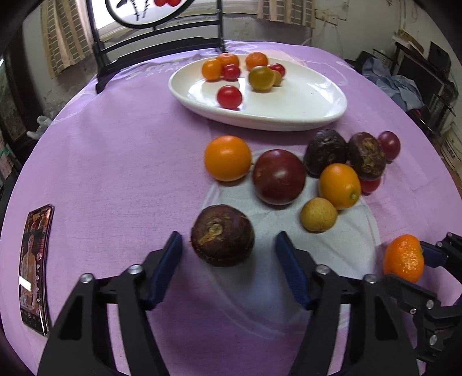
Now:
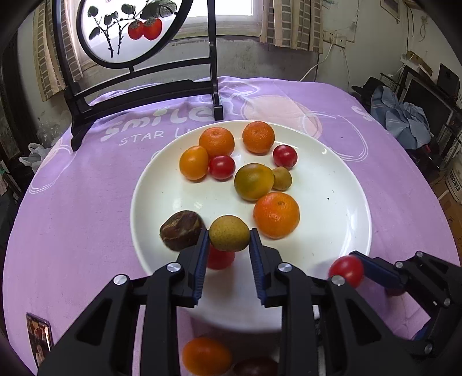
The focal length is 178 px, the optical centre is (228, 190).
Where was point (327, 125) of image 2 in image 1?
[312, 66]
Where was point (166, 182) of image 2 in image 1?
[191, 82]
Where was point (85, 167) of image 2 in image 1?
[114, 93]
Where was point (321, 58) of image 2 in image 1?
[314, 33]
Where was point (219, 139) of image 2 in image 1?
[230, 58]
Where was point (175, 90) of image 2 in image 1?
[189, 44]
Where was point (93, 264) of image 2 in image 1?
[123, 134]
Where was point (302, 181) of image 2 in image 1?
[291, 85]
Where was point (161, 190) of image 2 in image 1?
[188, 84]
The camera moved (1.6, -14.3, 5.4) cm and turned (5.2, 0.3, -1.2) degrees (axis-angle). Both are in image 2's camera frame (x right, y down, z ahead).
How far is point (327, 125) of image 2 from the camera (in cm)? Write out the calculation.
Same point in image 1: (312, 66)
Lens distortion: too large to triangulate
Depth ≈ 29.4 cm
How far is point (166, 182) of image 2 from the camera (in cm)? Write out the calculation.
Same point in image 1: (191, 82)
Lens distortion: too large to triangulate
Depth ≈ 20.1 cm
